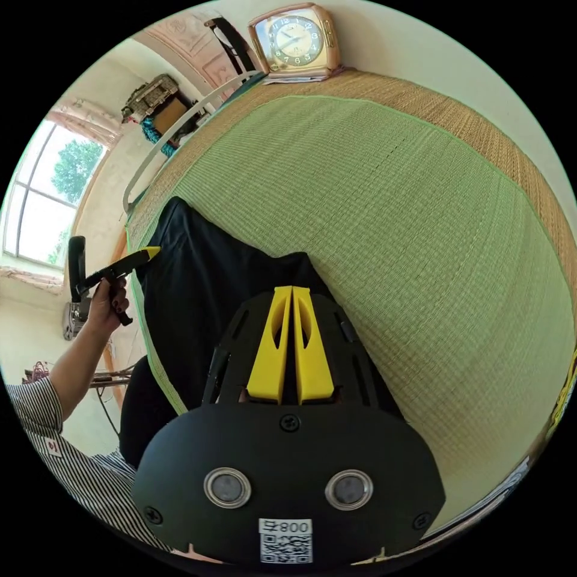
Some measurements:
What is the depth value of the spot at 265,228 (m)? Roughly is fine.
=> 0.21 meters.
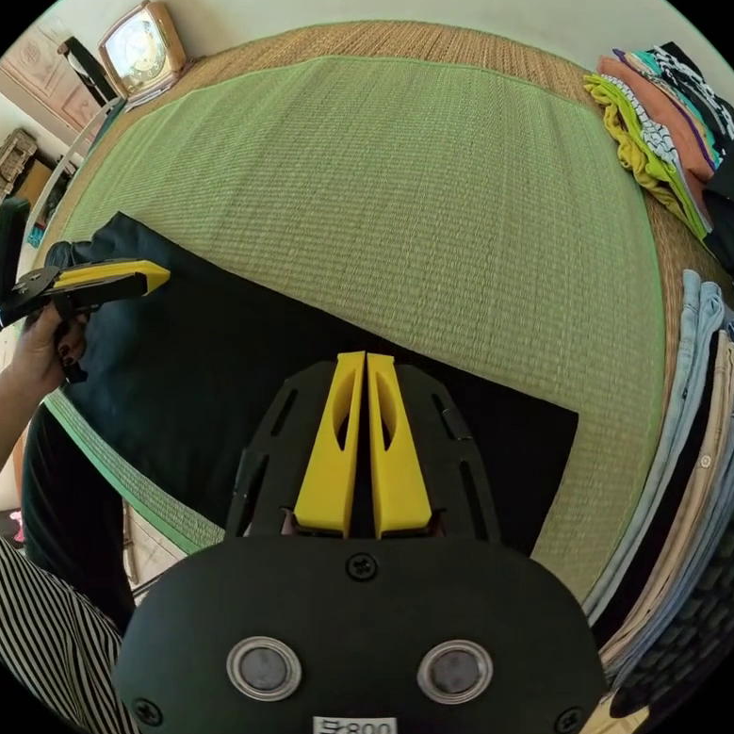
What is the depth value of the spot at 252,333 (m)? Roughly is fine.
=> 0.23 meters.
